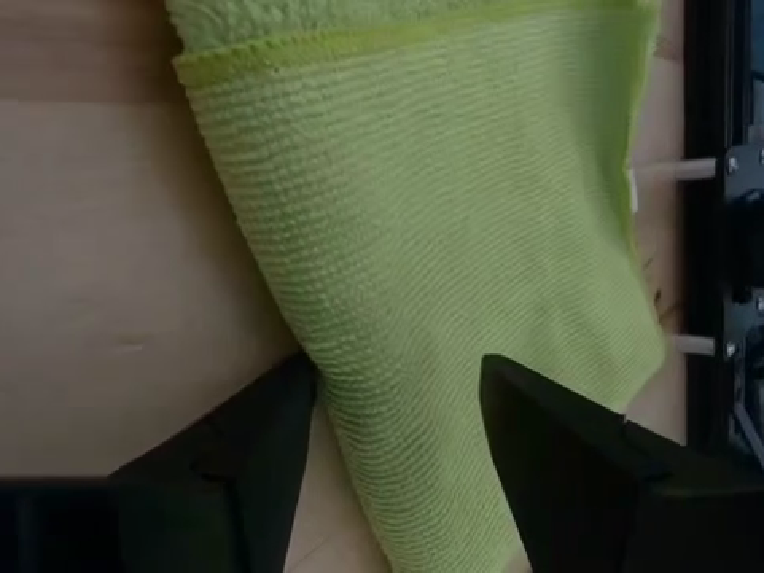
fingertips—the lime green towel at <417, 121> distance (millimeters)? A rough figure will do.
57 mm.
